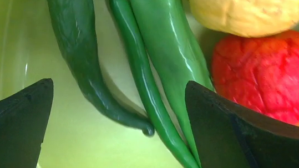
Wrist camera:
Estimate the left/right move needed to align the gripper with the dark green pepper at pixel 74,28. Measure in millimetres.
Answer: left by 27
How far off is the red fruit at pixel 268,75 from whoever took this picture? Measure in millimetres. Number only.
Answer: 135
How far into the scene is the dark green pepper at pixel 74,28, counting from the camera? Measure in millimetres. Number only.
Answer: 146
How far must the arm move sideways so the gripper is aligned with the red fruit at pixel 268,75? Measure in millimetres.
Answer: right by 86
